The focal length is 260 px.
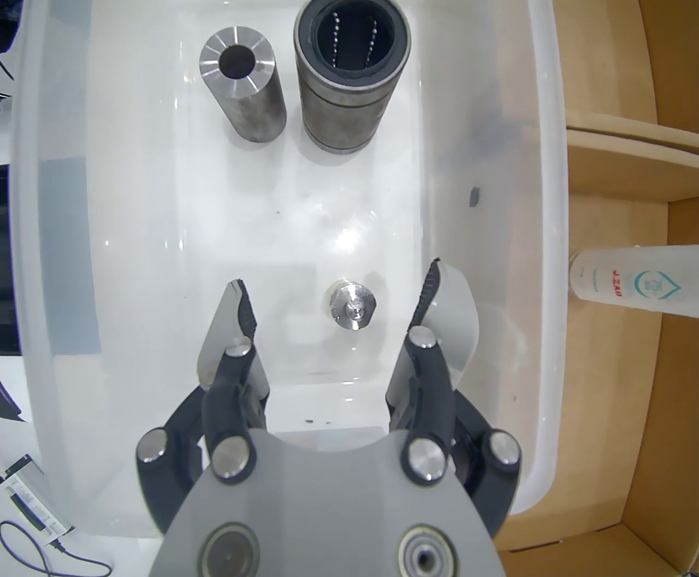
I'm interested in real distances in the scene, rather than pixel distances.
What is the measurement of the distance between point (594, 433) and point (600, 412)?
20mm

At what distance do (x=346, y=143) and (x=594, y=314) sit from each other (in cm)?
23.5

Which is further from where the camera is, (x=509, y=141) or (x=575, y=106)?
(x=575, y=106)

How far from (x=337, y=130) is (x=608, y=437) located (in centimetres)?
33.5

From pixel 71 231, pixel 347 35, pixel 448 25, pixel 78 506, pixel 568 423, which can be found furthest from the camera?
pixel 568 423

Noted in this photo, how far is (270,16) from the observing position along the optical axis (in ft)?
0.553

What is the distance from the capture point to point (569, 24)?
178mm

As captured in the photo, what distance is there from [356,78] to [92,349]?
0.240 meters

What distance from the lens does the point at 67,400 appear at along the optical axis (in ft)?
0.590

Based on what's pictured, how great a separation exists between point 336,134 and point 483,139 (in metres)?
0.080

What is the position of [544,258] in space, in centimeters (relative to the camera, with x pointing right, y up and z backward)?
(7.6, 0.8, -9.3)

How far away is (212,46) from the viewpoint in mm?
123

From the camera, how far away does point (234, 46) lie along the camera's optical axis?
4.88 inches

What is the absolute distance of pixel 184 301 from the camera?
18.1cm

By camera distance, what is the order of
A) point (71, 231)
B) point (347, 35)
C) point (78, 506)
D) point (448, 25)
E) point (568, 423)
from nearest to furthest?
1. point (78, 506)
2. point (347, 35)
3. point (448, 25)
4. point (71, 231)
5. point (568, 423)

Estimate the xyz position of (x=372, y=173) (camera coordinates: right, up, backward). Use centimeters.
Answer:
(2.2, 7.5, -18.2)

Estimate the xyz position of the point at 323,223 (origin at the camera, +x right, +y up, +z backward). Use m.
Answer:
(-0.013, 0.040, -0.183)

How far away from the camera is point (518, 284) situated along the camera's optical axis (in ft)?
0.347

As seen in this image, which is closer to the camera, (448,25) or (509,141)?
(509,141)

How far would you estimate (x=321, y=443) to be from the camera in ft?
0.631

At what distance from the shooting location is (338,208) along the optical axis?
0.183 meters

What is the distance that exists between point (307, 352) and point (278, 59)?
206 mm

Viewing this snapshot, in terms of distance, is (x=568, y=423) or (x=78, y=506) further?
(x=568, y=423)
